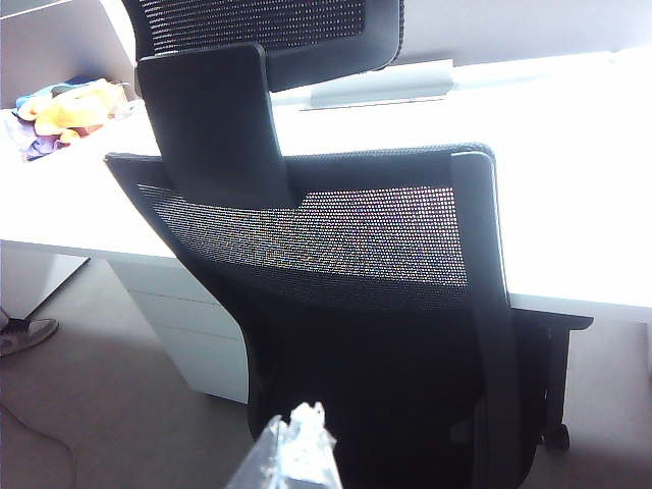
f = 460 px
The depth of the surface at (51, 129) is 139.7 centimetres.
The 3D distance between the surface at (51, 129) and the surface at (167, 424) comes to 96.3 centimetres.
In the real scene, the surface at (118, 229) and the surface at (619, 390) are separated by 128.7 centimetres, point to point.
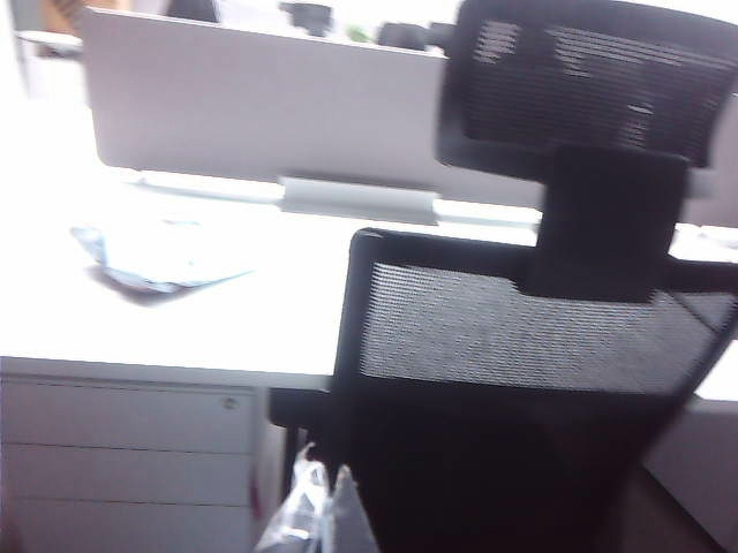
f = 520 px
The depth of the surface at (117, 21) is 104.7 centimetres.
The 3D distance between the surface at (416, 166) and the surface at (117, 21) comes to 69.1 centimetres.
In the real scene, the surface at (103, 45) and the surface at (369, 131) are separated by 57.1 centimetres, point to point.
